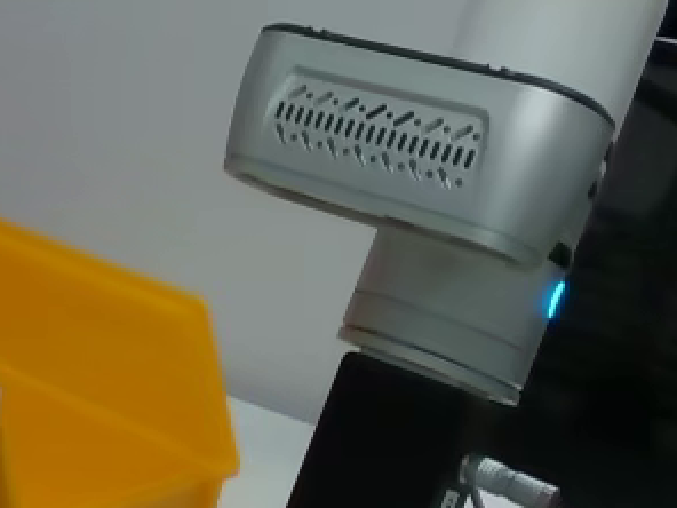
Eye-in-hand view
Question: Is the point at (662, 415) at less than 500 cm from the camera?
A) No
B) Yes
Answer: B)

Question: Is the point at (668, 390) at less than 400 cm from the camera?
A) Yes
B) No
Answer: A)

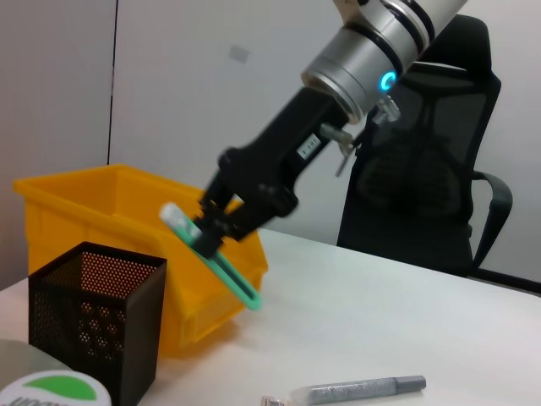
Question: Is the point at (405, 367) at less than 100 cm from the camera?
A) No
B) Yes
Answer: B)

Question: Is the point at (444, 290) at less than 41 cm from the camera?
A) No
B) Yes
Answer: A)

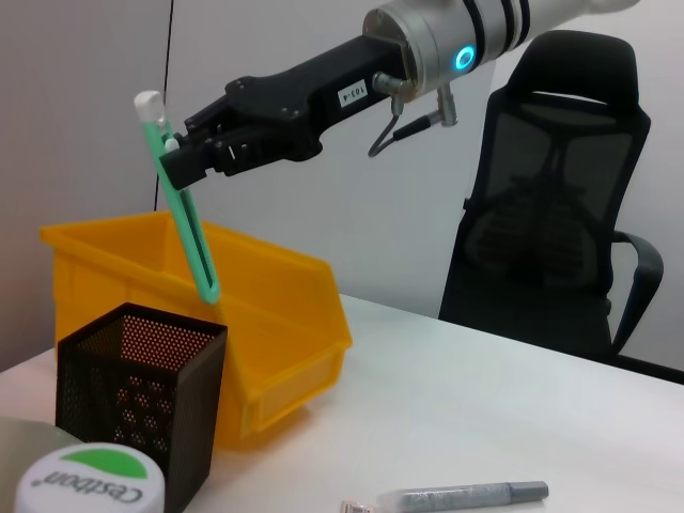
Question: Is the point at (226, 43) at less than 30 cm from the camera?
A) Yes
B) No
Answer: B)

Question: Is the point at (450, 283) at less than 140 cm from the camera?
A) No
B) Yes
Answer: A)

